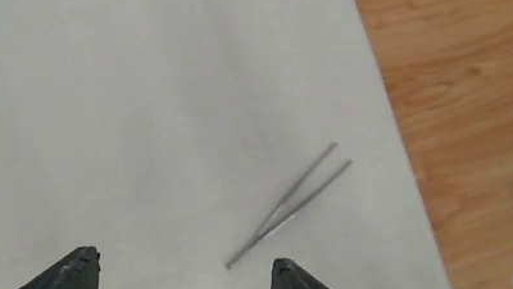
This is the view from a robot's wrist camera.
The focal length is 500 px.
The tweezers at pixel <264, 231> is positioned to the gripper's right.
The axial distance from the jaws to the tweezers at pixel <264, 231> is 16.6 centimeters.
